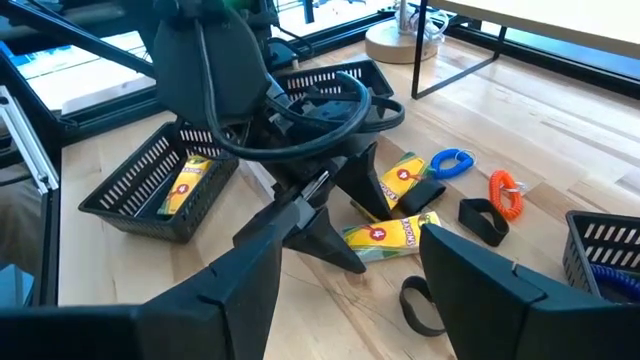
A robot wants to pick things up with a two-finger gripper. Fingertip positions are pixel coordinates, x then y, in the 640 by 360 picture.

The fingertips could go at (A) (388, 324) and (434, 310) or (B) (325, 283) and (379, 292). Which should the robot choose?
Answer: A

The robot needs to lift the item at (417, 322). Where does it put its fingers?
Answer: [[390, 307], [419, 300]]

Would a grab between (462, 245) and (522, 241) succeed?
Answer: No

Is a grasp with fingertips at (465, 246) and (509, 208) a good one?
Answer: Yes

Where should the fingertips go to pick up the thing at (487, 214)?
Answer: [[449, 207], [516, 236]]

